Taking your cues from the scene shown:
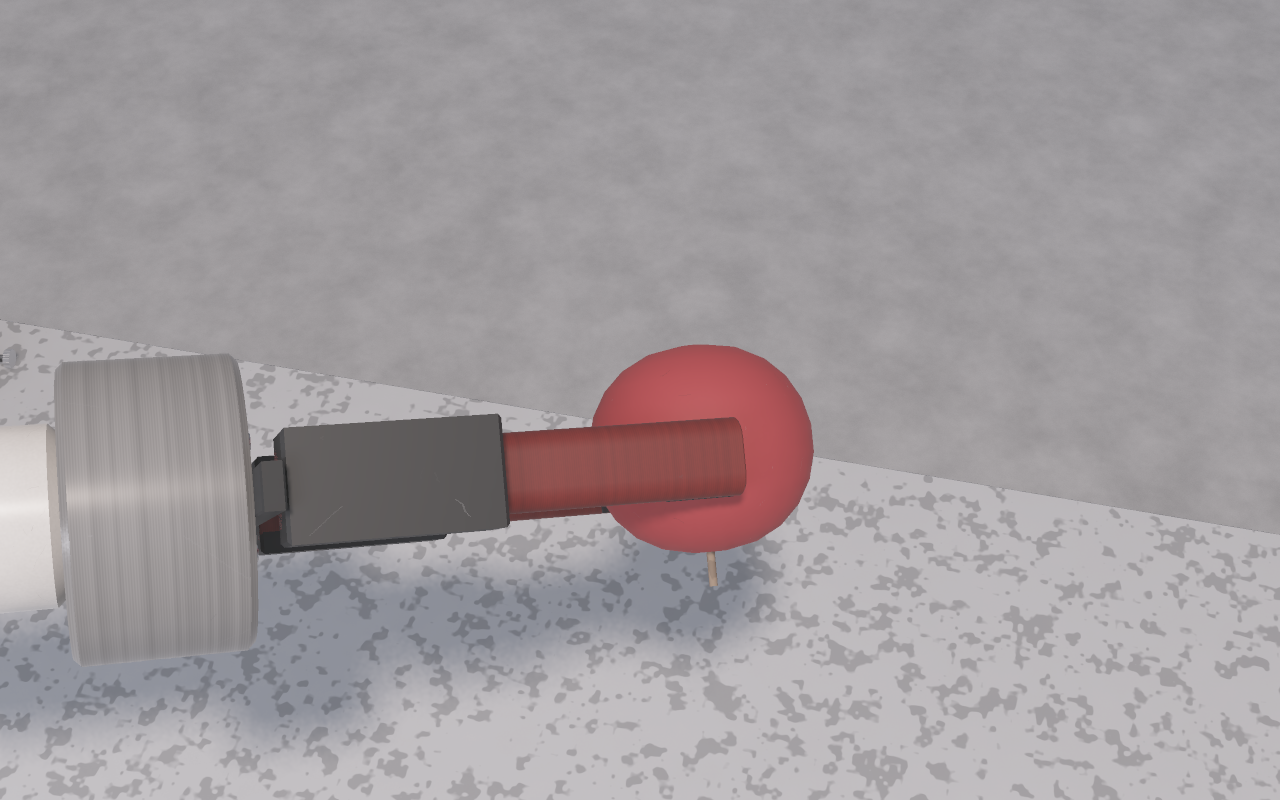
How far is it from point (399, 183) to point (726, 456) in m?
1.519

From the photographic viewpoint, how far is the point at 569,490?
0.455 metres

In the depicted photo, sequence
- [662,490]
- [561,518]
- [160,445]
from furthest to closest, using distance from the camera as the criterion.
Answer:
[561,518] > [662,490] > [160,445]

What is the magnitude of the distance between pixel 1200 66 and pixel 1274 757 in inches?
59.42

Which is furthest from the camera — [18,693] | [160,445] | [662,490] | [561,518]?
[561,518]

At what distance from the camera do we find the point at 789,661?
75.7 centimetres

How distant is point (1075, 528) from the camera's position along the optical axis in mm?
805

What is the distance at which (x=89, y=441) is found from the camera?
16.98 inches

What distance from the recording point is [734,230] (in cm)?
188.1

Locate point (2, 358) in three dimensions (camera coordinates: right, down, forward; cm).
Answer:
(-32.2, -2.1, 87.4)

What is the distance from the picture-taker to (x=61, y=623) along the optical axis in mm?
773

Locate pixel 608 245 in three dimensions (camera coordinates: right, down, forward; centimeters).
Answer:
(-3.4, -16.7, 186.6)

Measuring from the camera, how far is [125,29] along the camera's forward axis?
2132 mm

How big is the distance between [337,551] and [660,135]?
125.9 centimetres

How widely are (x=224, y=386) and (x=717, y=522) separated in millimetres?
141

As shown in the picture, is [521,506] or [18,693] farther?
[18,693]

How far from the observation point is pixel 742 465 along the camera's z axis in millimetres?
469

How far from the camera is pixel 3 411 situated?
858 millimetres

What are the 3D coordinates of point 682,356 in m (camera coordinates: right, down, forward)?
(0.012, -0.013, 0.499)

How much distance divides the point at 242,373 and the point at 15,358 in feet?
0.384

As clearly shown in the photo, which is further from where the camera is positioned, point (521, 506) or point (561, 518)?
point (561, 518)
